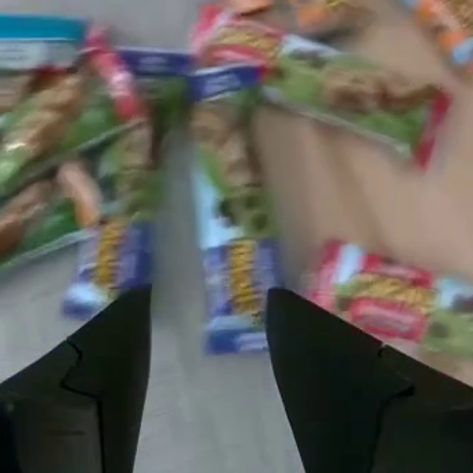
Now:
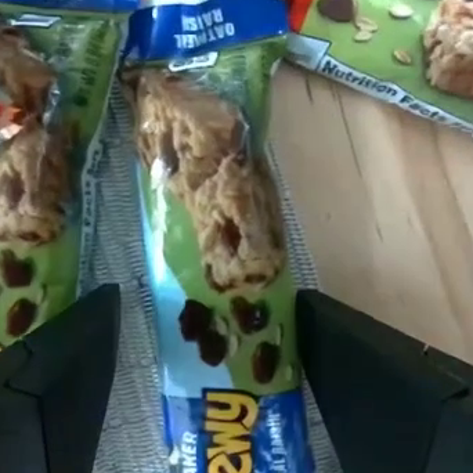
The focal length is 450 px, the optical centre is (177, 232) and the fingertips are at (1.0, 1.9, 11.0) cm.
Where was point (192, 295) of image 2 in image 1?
[220, 195]
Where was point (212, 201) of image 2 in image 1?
[228, 153]
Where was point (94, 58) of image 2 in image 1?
[172, 95]
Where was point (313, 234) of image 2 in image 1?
[278, 173]
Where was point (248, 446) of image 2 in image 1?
[252, 266]
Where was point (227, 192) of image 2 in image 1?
[235, 149]
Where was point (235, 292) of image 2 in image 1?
[241, 192]
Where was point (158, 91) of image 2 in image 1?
[202, 109]
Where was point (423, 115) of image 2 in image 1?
[324, 120]
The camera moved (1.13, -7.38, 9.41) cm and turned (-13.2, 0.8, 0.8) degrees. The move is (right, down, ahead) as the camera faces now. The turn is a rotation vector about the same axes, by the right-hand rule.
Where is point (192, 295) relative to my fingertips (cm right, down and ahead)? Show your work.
In image 1: (220, 195)
Lens distortion: small
With the camera's turn undone = (220, 195) rotated by (13.2, -0.8, -0.8) degrees = (214, 86)
Disparity in y = 86 - 295 = -209 px
Pixels from centre = 86 - 232 = -146 px
Depth = (focal length · move down - pixels from centre · move ahead) / disparity = (450 · (-7.38) - (-146) · 9.41) / (-209) = (-3321 - (-1373.86)) / (-209) = -1947.14 / (-209) = 9.3 cm
Right of the camera = (x - centre x) · depth / focal length = (192 - 177) · 9.3 / 450 = 0.3 cm
Down from the camera = (y - centre y) · depth / focal length = (295 - 232) · 9.3 / 450 = 1.3 cm
Offset = (right, down, depth) - fingertips = (0.3, 1.3, 9.3) - (1.0, 1.9, 11.0) = (-0.7, -0.6, -1.7) cm
Between the fingers? maybe
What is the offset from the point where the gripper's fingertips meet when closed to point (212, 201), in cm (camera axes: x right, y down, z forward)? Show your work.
In image 1: (228, 153)
Lens distortion: small
With the camera's turn undone = (228, 153) rotated by (13.2, -0.8, -0.8) degrees = (223, 39)
Disparity in y = 39 - 201 = -162 px
Pixels from centre = 39 - 232 = -193 px
Depth = (focal length · move down - pixels from centre · move ahead) / disparity = (450 · (-7.38) - (-193) · 9.41) / (-162) = (-3321 - (-1816.13)) / (-162) = -1504.87 / (-162) = 9.3 cm
Right of the camera = (x - centre x) · depth / focal length = (212 - 177) · 9.3 / 450 = 0.7 cm
Down from the camera = (y - centre y) · depth / focal length = (201 - 232) · 9.3 / 450 = -0.6 cm
Offset = (right, down, depth) - fingertips = (0.7, -0.6, 9.3) - (1.0, 1.9, 11.0) = (-0.3, -2.5, -1.7) cm
Between the fingers? no
